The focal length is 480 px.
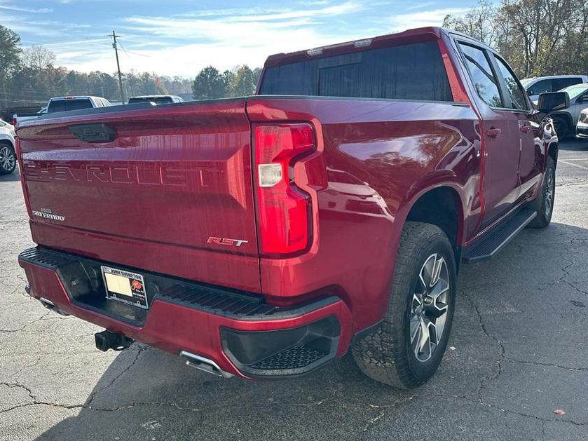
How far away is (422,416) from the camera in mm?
2461

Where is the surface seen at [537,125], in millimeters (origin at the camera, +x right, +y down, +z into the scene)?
(2402, -942, 4754)

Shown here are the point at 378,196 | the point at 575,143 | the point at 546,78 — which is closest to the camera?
the point at 378,196

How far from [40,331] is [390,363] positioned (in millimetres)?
2675

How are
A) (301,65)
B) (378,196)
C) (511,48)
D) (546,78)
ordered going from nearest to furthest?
(378,196), (301,65), (546,78), (511,48)

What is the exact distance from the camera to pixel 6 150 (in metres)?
12.4

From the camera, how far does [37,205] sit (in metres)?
2.78

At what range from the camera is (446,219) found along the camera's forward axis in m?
3.14

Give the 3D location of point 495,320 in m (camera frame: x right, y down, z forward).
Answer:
(1.47, 0.73, 3.53)

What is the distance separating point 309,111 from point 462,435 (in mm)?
1710

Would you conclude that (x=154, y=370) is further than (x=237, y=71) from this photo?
No

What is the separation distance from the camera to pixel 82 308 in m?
2.42

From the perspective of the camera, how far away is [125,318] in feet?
7.45

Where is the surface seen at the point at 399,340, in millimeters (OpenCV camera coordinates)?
(528, 598, 2393)

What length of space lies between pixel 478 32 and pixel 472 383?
4949 cm

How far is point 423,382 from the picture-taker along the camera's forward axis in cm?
266

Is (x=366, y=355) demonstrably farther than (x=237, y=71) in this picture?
No

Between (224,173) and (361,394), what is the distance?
155cm

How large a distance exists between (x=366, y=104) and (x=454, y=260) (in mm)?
1330

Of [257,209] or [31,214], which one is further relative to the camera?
[31,214]

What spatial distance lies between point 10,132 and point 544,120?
12.7 meters

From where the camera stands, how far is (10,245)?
595 centimetres

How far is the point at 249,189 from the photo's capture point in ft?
5.88
